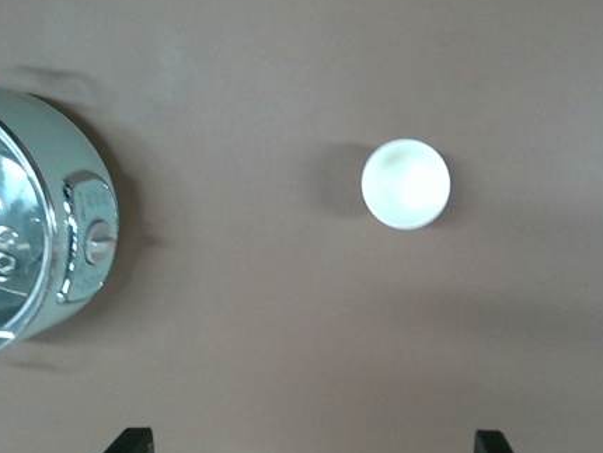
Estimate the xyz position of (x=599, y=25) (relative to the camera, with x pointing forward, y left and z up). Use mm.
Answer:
(516, -292, 197)

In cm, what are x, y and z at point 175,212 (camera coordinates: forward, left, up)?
(58.7, 13.1, 1.4)

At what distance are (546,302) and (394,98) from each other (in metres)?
0.268

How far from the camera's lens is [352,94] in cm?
55.1

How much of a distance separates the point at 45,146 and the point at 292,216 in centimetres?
23.4

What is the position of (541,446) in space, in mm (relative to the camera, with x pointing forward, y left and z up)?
(579, -271, -249)

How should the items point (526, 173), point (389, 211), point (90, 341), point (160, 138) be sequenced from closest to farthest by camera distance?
point (389, 211) → point (526, 173) → point (160, 138) → point (90, 341)

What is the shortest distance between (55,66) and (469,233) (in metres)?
0.456

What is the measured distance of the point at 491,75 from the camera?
533 mm

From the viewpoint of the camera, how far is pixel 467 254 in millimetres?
560

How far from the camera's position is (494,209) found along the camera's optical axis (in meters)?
0.550

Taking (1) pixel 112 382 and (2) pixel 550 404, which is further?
(1) pixel 112 382

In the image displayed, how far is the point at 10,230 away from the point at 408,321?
408 mm

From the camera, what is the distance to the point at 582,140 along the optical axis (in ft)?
1.745

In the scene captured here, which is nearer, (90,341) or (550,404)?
(550,404)

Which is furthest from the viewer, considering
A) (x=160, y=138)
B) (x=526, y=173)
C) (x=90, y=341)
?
(x=90, y=341)

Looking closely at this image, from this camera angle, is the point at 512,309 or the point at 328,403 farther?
the point at 328,403

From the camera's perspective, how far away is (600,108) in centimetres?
52.6

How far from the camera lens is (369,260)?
572 mm

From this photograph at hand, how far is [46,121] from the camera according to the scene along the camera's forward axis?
50.9 cm

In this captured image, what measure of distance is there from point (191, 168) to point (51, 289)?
0.182 metres

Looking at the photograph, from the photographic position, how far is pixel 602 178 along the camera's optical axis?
534 millimetres

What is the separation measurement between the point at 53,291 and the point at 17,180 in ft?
0.424
